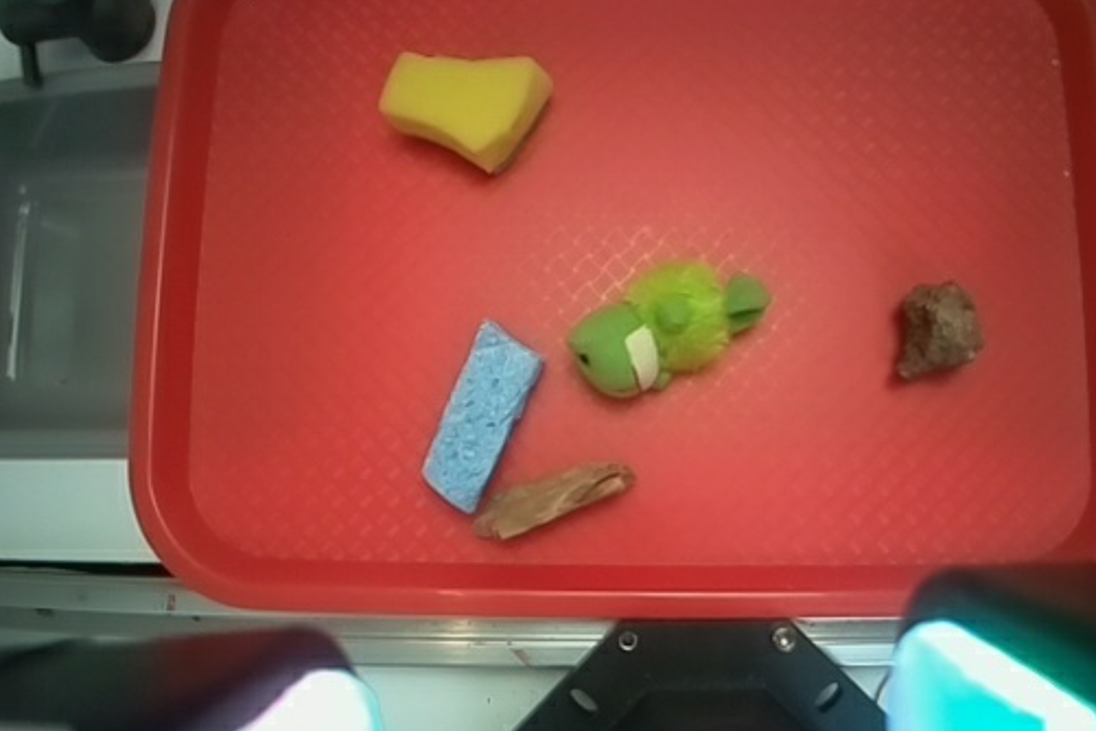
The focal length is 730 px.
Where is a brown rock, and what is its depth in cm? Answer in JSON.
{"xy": [937, 331], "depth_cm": 27.1}
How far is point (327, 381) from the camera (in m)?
0.29
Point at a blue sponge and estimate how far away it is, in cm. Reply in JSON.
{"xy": [484, 414], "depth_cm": 26.7}
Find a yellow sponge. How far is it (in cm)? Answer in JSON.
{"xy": [464, 108], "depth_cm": 26.7}
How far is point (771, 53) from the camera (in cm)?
29.6
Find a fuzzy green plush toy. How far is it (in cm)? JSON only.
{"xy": [659, 331], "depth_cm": 25.7}
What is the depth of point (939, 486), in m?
0.28
